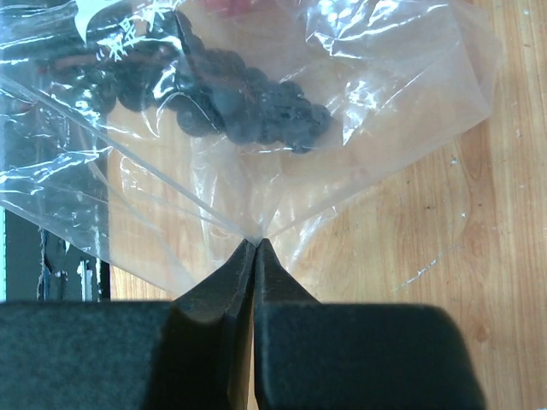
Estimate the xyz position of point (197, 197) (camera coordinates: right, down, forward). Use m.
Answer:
(-0.053, -0.004, 0.238)

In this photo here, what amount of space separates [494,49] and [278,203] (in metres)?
0.149

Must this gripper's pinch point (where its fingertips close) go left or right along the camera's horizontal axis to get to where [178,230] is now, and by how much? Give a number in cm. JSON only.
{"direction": "left", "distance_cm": 6.3}

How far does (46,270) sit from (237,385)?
0.985 feet

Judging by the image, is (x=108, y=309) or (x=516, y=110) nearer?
(x=108, y=309)

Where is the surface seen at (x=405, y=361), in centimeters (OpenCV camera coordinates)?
(1.2, 1.4, 3.0)

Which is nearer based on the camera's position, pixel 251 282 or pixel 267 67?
pixel 251 282

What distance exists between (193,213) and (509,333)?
20.3 cm

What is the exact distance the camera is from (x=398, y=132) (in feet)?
0.644

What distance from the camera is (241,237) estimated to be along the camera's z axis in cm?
22.6

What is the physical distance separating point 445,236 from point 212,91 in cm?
17.0

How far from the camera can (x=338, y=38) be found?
20.6 centimetres

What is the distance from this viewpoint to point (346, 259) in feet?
0.666

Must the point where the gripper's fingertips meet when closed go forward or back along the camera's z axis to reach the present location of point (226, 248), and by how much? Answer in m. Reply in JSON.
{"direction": "forward", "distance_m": 0.083}

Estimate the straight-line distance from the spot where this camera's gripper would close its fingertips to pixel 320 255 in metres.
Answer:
0.072

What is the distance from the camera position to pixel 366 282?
19.8 centimetres

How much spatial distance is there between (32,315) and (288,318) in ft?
0.083

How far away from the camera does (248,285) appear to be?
9.5 cm

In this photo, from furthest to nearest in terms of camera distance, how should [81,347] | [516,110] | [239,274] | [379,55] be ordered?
[379,55], [516,110], [239,274], [81,347]

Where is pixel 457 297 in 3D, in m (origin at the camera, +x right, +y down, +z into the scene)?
(0.102, 0.052, 0.180)

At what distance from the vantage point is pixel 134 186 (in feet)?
0.863

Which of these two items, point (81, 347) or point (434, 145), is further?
point (434, 145)

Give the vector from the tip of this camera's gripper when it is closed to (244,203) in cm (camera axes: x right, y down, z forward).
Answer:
(-1.1, -1.9, 7.6)

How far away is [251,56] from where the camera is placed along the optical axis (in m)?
0.221

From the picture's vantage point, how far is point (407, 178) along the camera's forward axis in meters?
0.192

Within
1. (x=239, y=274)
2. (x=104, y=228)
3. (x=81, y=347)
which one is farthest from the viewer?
(x=104, y=228)

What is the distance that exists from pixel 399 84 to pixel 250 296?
6.59 inches
